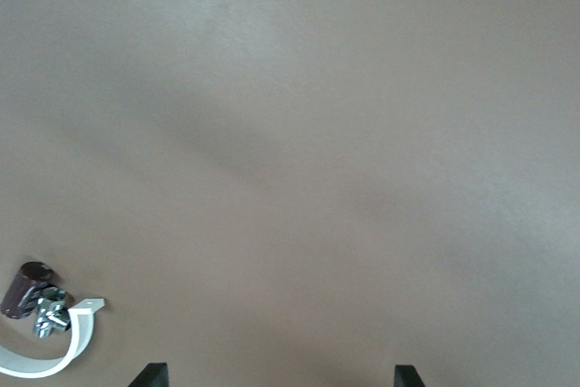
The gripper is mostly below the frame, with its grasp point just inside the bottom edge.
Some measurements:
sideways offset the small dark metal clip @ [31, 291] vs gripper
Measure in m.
left 0.277 meters

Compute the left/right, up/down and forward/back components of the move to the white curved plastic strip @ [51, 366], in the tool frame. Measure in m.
left 0.281 meters; down 0.106 meters; forward 0.262 meters

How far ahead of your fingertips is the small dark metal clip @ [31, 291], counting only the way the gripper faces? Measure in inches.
approximately 9.1 inches

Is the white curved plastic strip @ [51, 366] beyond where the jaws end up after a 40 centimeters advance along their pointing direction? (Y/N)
N

